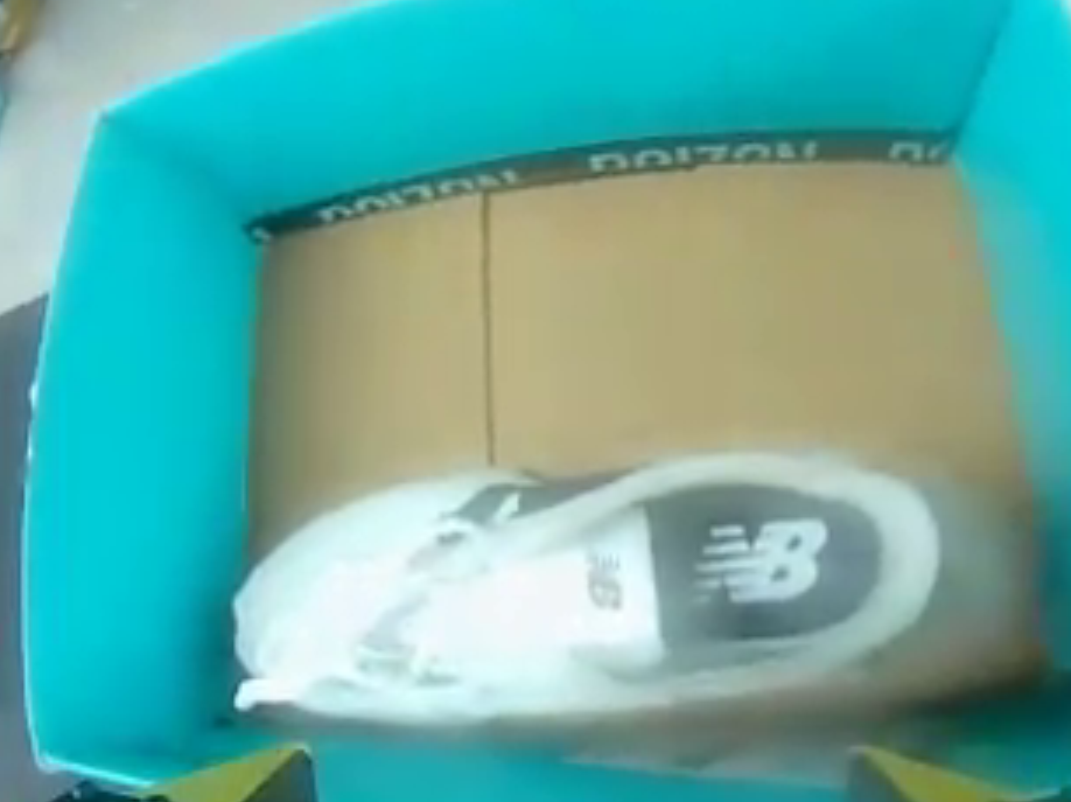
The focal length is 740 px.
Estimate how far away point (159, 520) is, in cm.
29.4
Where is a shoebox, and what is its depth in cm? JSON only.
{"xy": [547, 218], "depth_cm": 36.2}
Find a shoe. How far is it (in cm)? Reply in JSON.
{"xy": [484, 597], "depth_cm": 24.4}
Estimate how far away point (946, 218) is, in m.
0.324
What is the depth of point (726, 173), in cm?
34.8
